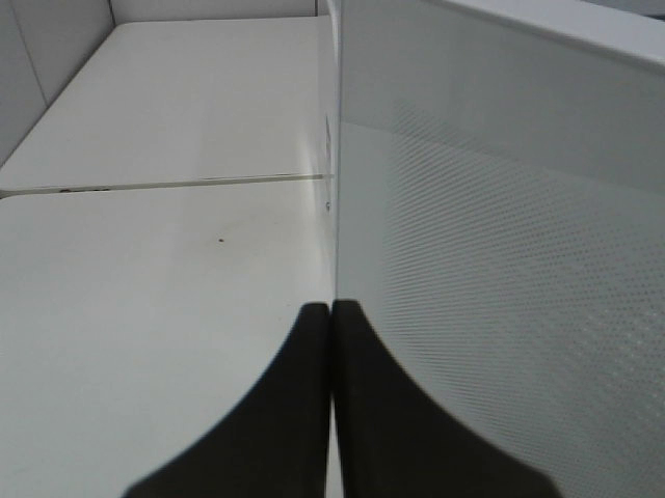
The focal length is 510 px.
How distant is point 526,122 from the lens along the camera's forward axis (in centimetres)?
17.8

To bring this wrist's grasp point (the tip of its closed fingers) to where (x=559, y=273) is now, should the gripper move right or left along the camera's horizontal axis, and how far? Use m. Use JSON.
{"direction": "right", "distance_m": 0.082}

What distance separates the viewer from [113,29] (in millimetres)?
1068

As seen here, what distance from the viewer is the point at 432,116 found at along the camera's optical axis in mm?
214

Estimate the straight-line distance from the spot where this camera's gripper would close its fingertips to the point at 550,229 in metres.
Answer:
0.105

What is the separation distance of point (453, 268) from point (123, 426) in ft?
0.782

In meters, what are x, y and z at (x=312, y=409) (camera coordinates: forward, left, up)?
(0.076, 0.003, -0.027)

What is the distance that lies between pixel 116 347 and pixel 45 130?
0.431 meters

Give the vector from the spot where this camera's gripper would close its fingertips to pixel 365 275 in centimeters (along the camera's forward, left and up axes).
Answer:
(18.6, -2.1, 0.2)

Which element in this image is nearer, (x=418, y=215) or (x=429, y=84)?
(x=429, y=84)

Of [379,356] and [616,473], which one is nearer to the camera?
[379,356]

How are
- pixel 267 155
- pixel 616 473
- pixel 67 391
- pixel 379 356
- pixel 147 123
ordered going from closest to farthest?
pixel 379 356 → pixel 616 473 → pixel 67 391 → pixel 267 155 → pixel 147 123

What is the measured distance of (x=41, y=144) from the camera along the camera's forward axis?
65.2 centimetres

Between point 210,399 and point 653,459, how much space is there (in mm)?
258

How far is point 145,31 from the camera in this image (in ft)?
3.456

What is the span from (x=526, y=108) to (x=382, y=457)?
5.75 inches

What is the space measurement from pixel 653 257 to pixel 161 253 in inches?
16.03

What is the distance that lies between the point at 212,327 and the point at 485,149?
0.274 meters

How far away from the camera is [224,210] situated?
0.531 metres

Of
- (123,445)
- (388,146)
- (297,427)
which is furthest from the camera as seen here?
(123,445)

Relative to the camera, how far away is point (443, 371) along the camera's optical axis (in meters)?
0.271

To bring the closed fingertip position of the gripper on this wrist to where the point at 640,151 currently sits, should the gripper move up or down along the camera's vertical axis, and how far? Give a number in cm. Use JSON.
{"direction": "up", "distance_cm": 5.3}

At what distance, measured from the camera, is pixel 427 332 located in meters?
0.270

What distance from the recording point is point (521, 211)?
0.192 m

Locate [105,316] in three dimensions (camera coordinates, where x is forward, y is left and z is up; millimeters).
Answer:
(410, 179, -72)

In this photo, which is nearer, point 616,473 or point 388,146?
point 616,473

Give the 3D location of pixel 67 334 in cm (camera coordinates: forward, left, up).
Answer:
(39.5, 20.1, -8.3)
